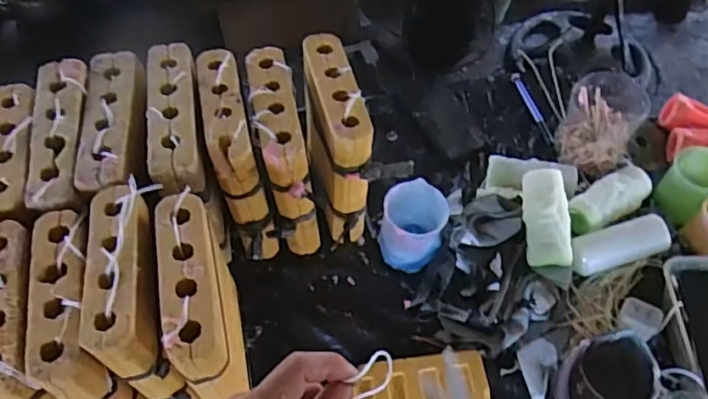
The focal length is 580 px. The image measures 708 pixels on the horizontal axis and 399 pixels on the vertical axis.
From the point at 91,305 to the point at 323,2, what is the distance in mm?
1614

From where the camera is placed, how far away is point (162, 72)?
63.7 centimetres

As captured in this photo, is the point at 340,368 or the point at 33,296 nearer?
the point at 340,368

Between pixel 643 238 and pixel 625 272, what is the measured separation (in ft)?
0.15

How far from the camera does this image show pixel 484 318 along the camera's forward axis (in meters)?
0.65

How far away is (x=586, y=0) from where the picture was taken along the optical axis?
2.05 meters

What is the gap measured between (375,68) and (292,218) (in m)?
1.28

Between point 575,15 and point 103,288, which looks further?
point 575,15

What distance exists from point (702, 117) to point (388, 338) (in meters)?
0.56

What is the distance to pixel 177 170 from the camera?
1.868ft

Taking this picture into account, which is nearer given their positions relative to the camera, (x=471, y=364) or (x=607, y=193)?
(x=471, y=364)

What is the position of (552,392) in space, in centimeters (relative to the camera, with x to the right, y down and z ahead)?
(20.7, 20.2, 60.9)

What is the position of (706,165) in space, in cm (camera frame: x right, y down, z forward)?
(45.5, -4.4, 75.2)

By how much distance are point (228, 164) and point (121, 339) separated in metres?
0.20

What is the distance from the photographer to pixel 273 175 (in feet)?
1.99

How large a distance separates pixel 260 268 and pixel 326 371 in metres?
0.38

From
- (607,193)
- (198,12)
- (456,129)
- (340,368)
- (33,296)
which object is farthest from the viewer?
(198,12)

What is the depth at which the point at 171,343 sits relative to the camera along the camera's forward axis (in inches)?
18.28

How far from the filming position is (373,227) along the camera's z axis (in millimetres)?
758

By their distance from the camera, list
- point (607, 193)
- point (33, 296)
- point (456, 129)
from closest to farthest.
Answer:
point (33, 296) < point (607, 193) < point (456, 129)

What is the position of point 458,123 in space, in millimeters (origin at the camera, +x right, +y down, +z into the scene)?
(153, -111, 848)

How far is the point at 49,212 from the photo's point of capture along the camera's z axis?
1.767 ft

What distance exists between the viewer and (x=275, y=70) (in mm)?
648
